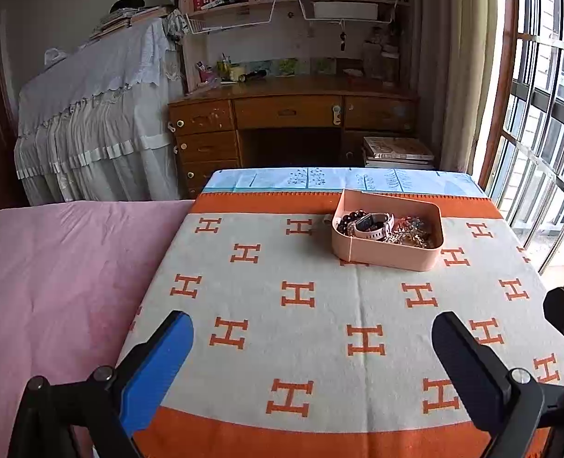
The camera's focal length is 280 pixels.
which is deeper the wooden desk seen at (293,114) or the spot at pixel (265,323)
The wooden desk seen at (293,114)
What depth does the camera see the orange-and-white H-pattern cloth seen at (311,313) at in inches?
Approximately 14.0 inches
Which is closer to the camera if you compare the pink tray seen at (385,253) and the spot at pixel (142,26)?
The pink tray seen at (385,253)
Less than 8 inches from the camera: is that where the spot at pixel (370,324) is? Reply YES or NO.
NO
